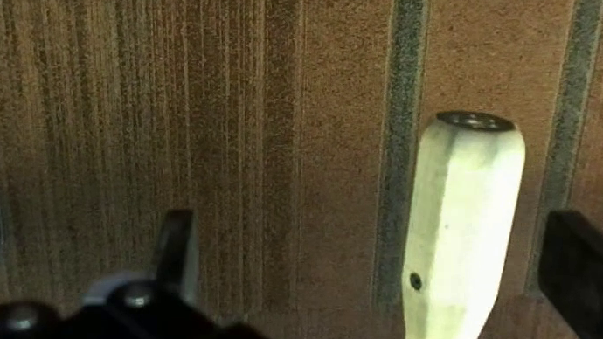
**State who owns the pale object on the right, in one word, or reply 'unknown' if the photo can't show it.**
Unknown

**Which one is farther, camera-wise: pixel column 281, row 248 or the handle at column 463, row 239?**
The farther one is pixel column 281, row 248.

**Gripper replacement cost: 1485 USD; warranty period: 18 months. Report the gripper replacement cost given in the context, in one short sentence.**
The gripper replacement cost is 1485 USD.

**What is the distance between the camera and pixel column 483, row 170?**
It's roughly 20.7 centimetres from the lens.

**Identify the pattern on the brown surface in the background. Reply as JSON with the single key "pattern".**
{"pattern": "stripes"}

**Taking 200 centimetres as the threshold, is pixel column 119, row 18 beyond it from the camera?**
No.

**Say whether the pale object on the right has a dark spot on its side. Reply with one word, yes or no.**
Yes

